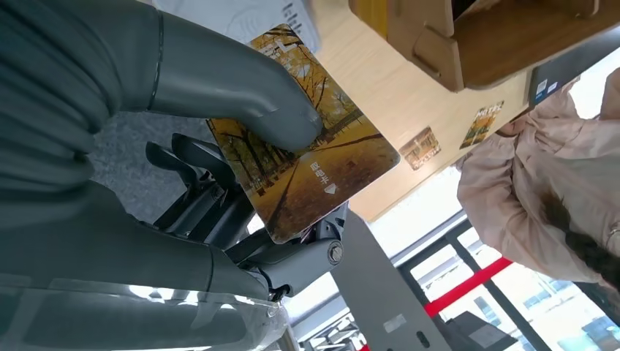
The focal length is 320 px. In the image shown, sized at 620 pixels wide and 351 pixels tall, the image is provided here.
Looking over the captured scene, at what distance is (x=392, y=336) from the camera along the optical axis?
0.875m

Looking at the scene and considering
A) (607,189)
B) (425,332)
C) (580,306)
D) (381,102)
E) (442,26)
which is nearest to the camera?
(442,26)

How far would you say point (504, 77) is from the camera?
6.81 inches

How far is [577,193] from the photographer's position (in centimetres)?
63.2

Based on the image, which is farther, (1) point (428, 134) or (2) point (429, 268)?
(2) point (429, 268)

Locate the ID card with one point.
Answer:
(306, 172)

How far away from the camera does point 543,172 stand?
69.2 cm

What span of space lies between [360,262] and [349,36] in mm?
864

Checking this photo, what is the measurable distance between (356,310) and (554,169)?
0.626m

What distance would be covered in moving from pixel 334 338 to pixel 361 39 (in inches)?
123.62

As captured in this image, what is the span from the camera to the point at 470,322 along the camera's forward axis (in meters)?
0.952

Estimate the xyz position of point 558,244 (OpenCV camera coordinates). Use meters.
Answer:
(0.519, 0.135, 0.649)

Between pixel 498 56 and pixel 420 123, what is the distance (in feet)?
0.758

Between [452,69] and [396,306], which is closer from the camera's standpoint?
[452,69]

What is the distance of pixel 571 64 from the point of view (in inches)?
17.93

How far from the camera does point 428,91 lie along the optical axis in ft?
1.220

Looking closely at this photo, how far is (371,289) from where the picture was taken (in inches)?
38.06

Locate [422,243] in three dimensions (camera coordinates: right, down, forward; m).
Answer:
(1.121, 0.635, 3.115)
